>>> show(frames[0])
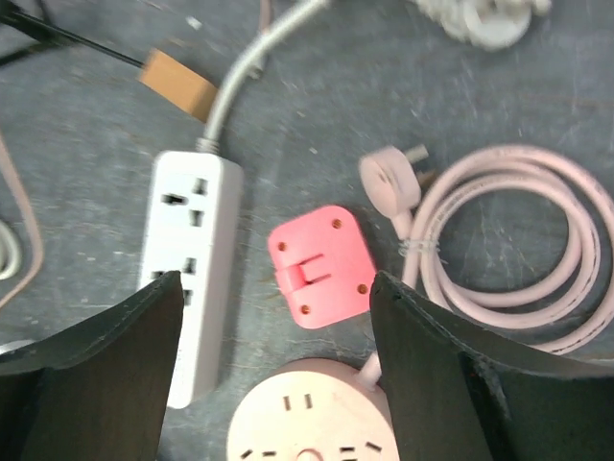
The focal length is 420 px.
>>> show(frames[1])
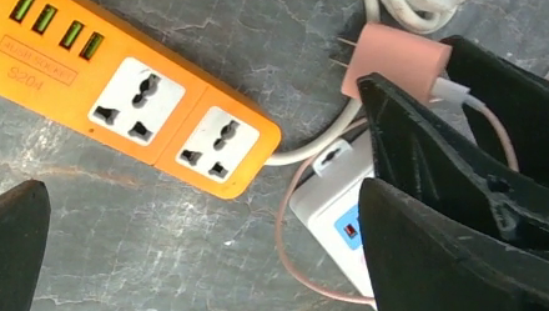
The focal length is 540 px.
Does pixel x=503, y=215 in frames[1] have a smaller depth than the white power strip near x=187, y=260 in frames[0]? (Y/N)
Y.
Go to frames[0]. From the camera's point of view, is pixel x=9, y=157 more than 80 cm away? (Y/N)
N.
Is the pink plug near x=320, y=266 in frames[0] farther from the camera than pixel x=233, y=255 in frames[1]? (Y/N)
N.
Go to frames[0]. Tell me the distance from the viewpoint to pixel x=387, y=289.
Approximately 12.7 cm.
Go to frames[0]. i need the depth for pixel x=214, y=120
Approximately 27.4 cm.
